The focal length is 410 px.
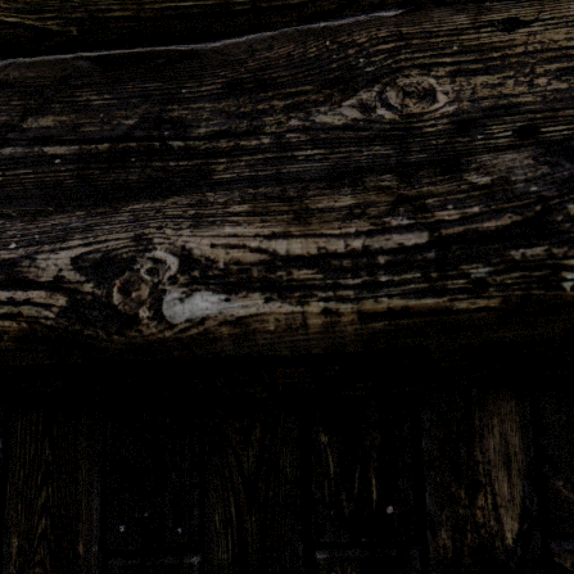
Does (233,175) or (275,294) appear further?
(233,175)

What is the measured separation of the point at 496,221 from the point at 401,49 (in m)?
0.49

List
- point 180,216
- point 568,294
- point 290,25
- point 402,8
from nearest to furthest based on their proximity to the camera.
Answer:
point 568,294 < point 180,216 < point 402,8 < point 290,25

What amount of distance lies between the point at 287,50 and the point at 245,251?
21.1 inches

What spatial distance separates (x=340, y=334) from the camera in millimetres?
762

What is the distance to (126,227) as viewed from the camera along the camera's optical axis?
0.92 meters

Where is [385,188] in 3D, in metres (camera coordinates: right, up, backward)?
(0.21, 0.20, -0.86)

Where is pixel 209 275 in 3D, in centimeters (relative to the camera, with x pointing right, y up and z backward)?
(-15, 2, -81)

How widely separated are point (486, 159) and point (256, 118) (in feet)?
1.69

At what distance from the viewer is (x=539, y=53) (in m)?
0.91

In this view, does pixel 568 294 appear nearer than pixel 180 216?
Yes

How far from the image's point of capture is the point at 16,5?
122 centimetres

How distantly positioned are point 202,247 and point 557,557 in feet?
3.03

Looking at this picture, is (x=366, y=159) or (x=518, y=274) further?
(x=366, y=159)

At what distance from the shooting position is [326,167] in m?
0.93

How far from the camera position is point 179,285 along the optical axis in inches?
32.3

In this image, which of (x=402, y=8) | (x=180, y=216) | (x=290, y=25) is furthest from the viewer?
(x=290, y=25)

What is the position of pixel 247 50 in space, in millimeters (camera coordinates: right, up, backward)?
(-90, 553, -1048)

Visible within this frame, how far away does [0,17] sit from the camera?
4.01ft

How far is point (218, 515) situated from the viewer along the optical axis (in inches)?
33.6

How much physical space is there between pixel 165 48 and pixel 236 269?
2.11 ft

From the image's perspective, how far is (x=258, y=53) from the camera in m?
1.04

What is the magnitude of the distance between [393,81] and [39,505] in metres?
1.25
